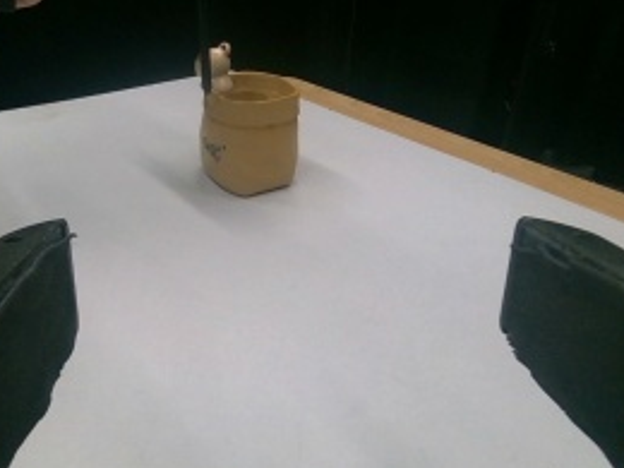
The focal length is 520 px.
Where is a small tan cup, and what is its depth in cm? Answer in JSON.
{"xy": [250, 114], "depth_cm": 37.2}
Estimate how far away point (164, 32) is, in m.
1.18
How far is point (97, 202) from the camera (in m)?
0.40
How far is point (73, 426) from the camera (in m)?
0.22
